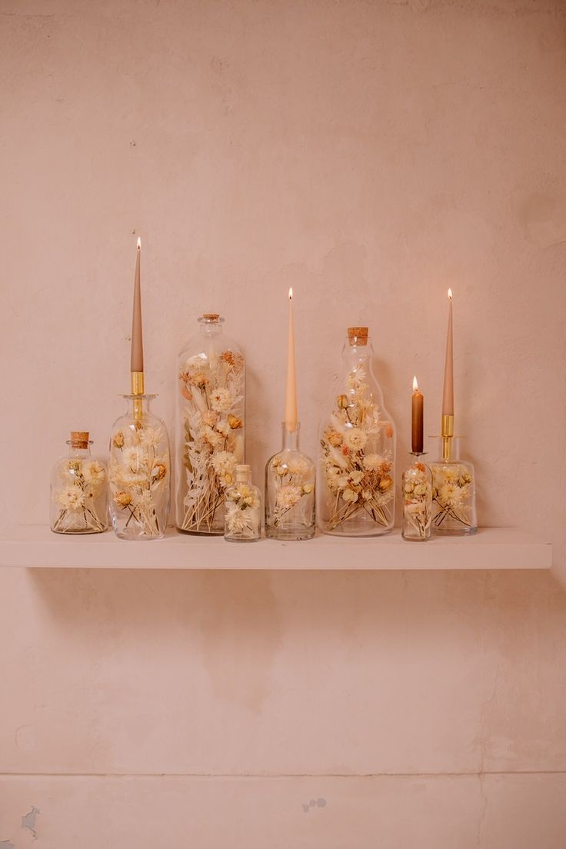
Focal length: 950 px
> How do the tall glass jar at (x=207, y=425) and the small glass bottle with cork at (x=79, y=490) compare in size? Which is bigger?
tall glass jar
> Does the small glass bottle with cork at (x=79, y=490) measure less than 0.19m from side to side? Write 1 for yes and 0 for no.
1
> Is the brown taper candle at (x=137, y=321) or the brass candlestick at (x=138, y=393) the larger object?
brown taper candle
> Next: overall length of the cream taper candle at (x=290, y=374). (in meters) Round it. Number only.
0.2
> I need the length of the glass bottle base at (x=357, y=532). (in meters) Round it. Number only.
0.1
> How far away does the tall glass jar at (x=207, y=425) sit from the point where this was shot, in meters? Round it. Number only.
1.6
